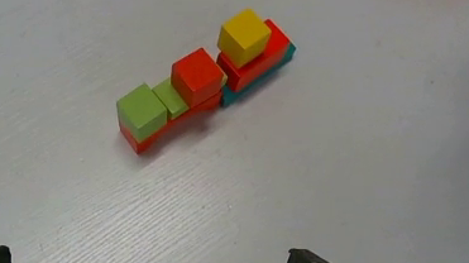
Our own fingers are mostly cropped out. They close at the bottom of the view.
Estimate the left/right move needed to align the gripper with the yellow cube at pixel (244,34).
Probably 5.8 cm to the right.
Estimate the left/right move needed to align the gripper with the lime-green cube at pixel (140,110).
Probably 1.1 cm to the left.
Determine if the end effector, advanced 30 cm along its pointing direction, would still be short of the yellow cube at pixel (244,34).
nope
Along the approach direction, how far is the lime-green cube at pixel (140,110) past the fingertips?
About 17.3 cm along the axis.
